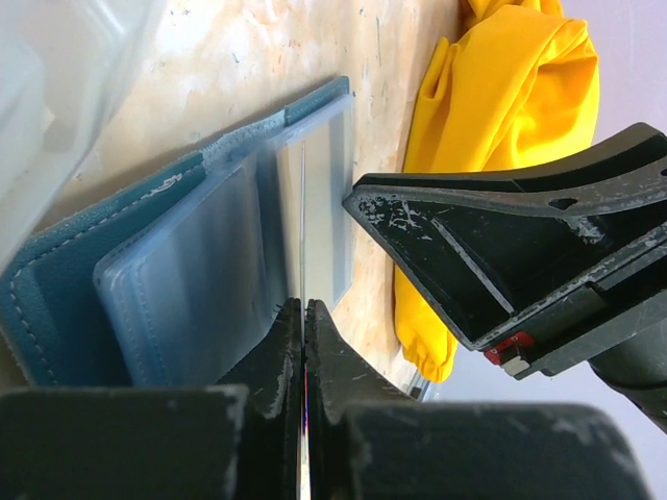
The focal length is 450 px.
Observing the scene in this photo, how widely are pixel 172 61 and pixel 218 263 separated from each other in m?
0.050

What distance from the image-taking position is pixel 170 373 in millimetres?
98

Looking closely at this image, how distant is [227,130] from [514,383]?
71.8 cm

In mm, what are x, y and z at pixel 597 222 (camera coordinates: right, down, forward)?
(90, -9, 160)

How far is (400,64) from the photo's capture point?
0.268 m

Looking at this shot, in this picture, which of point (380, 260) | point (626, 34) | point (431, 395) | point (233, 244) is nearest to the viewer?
point (233, 244)

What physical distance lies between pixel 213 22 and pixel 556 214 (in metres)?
0.126

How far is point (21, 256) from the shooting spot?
0.243ft

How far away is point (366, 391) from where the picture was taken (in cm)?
8.0

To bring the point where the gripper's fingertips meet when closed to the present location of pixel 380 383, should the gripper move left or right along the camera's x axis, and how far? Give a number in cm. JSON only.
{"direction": "right", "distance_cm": 1.9}

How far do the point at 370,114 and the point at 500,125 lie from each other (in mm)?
110

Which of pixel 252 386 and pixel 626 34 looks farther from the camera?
pixel 626 34

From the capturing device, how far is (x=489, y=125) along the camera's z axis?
294 mm

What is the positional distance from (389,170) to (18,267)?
0.236m

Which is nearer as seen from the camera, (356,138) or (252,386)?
(252,386)

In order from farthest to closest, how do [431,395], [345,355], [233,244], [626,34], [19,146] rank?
[431,395], [626,34], [233,244], [345,355], [19,146]

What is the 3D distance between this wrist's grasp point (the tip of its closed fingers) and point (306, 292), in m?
0.027

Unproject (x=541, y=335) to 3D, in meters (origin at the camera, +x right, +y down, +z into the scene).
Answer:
(0.080, 0.033, 0.179)

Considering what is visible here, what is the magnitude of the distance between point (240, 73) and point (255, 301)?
68 millimetres

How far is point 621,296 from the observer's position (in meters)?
0.165

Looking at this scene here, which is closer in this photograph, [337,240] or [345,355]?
[345,355]

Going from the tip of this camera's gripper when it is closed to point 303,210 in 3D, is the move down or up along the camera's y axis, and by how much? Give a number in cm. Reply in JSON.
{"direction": "up", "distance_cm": 3.3}

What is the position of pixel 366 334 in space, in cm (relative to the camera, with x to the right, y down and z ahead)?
(2.2, 5.8, 30.8)

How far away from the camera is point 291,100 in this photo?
0.158m

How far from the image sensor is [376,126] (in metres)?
0.249

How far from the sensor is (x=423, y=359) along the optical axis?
0.386 m

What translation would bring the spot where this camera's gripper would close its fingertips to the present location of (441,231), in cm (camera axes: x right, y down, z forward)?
(5.2, -2.7, 3.3)
